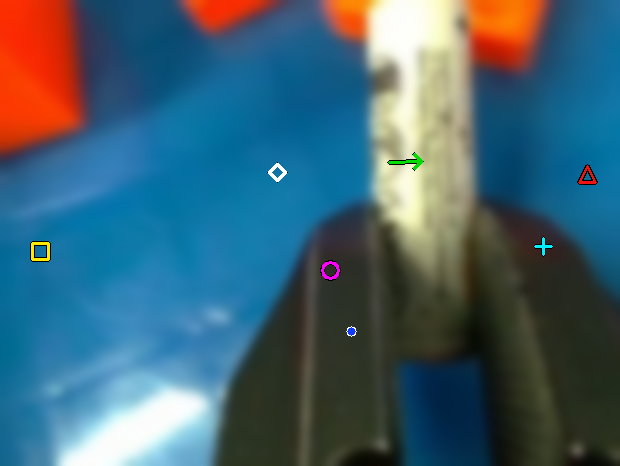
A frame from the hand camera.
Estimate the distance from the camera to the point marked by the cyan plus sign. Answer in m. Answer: Close to 0.080 m.
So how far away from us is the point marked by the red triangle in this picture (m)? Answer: Its depth is about 0.105 m.
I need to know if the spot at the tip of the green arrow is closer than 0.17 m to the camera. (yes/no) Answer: yes
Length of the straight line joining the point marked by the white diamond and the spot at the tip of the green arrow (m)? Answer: They're about 0.030 m apart.
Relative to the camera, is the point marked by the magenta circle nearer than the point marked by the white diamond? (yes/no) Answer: yes
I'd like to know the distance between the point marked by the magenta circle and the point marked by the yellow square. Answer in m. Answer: The distance is about 0.061 m.
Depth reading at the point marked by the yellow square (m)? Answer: Approximately 0.121 m.
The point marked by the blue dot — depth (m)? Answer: About 0.070 m.
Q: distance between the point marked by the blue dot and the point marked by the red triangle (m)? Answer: About 0.053 m, straight-line.
